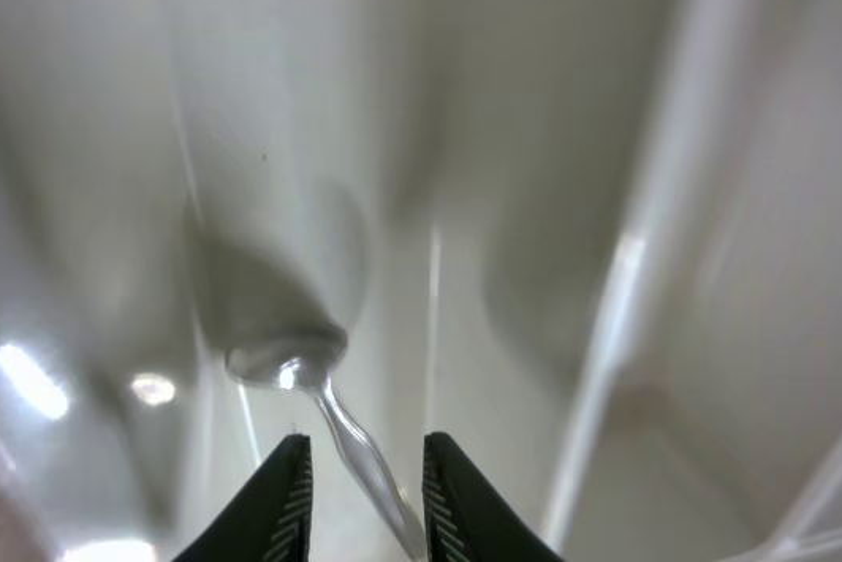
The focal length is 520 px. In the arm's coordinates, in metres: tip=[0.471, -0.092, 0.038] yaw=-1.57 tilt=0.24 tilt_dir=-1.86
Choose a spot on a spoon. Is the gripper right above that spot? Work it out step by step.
Spoon: pixel (292, 360)
Spot straight below the gripper: (332, 335)
Error right in the picture ≈ -0.010 m
Error up in the picture ≈ -0.006 m
Picture right, in the arm's axes = (cos(yaw), sin(yaw)) = (cos(-1.57), sin(-1.57)) = (0.001, -1.000)
Picture up, in the arm's axes = (-sin(yaw), cos(yaw)) = (1.000, 0.001)
Move = error right × picture right + error up × picture up = -0.010 × (0.001, -1.000) + (-0.006) × (1.000, 0.001) = (-0.006, 0.010) m
Target = tip + move = (0.471, -0.092) + (-0.006, 0.010) = (0.465, -0.082) m
Length of the move = √((-0.006)² + 0.010²) = 0.012 m
Lined up (within 0.02 m)? 0.012 < 0.02, so yes
